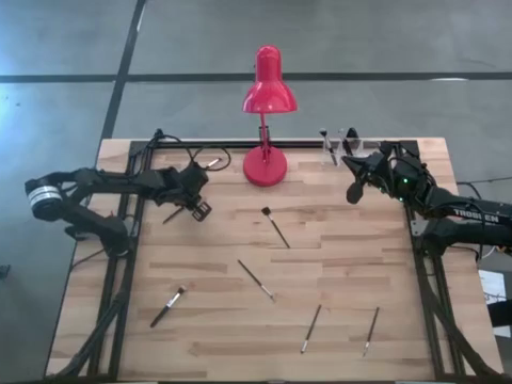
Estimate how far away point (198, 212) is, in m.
1.01
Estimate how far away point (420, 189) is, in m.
0.82
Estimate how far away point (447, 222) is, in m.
0.89
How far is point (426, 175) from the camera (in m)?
0.78
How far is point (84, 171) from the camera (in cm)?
71.8
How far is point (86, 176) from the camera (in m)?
0.71
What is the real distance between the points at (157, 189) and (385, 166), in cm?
57.3
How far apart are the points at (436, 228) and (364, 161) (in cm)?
26.1
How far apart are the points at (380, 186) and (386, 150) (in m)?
0.10
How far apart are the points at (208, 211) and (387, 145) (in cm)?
53.9
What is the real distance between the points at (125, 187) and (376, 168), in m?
0.60
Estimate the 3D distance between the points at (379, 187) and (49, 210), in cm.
75.9
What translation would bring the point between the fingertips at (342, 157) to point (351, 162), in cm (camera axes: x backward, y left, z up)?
2.5, -1.8, -1.7
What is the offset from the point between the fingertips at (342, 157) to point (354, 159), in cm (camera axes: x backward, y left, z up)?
2.3, -2.7, -0.8
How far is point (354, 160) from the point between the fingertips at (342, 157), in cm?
3.7
